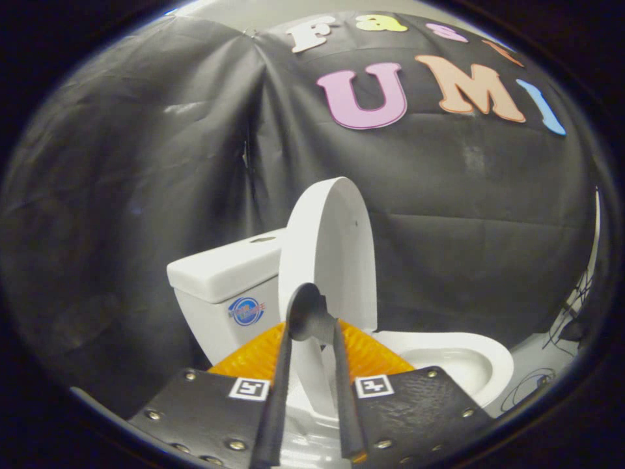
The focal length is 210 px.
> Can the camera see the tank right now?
yes
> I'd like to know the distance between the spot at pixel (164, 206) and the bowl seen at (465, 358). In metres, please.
0.828 metres
